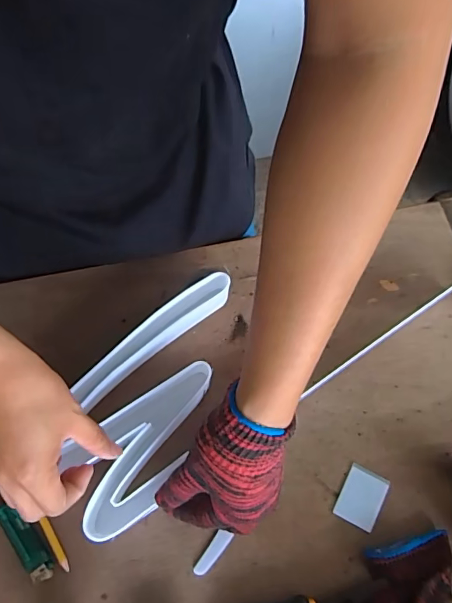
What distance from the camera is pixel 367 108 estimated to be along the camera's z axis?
0.263m

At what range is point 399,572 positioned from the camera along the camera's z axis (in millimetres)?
395

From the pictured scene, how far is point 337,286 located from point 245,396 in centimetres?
10.0

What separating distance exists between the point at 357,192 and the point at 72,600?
0.415 metres

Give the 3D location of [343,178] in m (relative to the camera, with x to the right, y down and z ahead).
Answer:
(0.067, -0.070, 0.278)

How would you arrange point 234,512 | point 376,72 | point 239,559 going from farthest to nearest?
point 239,559, point 234,512, point 376,72

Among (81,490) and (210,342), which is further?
(210,342)

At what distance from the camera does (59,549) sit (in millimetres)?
395

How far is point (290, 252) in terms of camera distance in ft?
0.988

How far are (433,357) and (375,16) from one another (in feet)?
1.169

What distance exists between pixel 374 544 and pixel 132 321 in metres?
0.333

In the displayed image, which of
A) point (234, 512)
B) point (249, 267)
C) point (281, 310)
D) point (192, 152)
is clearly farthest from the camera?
point (249, 267)

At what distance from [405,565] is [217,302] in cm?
30.8

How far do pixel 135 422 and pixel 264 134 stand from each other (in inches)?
14.88

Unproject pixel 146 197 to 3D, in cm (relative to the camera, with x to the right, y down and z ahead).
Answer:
(-7.8, -9.9, 44.3)

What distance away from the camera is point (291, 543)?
41.3 centimetres

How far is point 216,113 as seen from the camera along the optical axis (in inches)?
17.92

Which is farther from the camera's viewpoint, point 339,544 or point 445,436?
point 445,436

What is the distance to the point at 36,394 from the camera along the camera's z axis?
1.058 ft

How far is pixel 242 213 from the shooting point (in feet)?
1.746

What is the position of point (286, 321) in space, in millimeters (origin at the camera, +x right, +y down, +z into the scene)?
(40, 15, 306)

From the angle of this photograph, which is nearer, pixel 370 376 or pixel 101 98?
pixel 101 98

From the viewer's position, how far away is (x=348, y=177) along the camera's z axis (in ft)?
0.908
